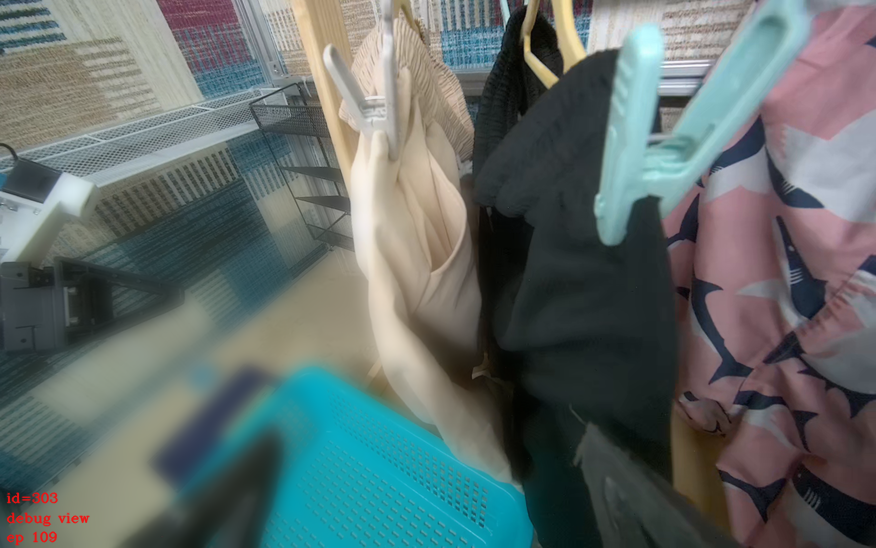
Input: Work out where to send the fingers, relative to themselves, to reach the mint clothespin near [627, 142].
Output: Right by 46 millimeters, up by 81 millimeters, forward by 17 millimeters.
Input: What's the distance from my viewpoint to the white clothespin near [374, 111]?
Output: 160 millimeters.
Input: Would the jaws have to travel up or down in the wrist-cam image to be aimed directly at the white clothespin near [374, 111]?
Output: Up.
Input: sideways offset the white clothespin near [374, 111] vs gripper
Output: Left by 32 millimeters.
